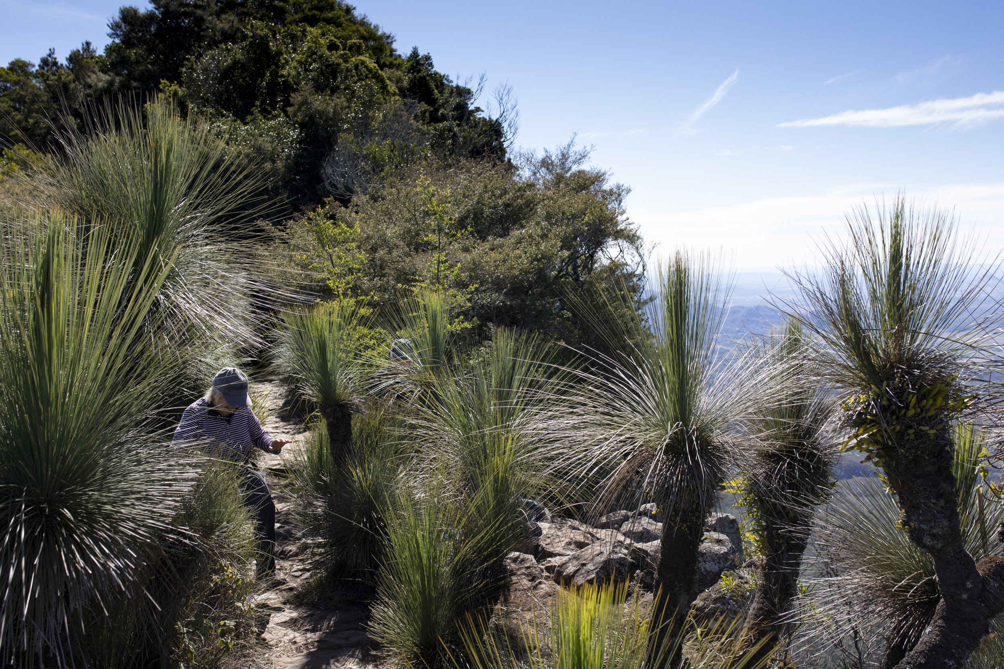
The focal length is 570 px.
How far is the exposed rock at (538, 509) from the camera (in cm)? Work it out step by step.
Edge pixels: (522, 500), (552, 521)
Real size ≈ 37.3 cm
Apparent size = √((552 − 522)² + (521 − 500)²) = 37 px
Depth = focal length × real size ÷ apparent size = 570 × 37.3 ÷ 37 = 574.6 cm
